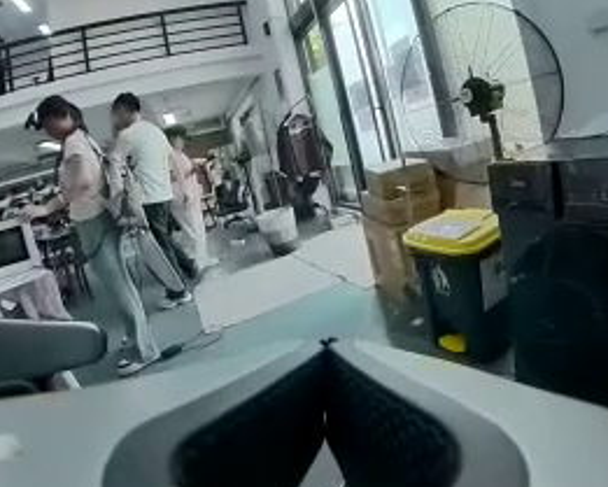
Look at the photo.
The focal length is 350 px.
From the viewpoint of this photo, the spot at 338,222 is 407.3 centimetres away.
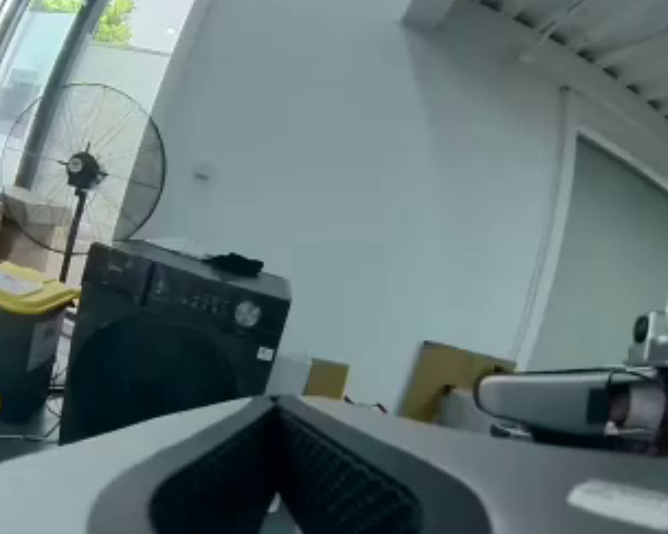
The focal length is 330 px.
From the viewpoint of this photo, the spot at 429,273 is 178.6 centimetres away.
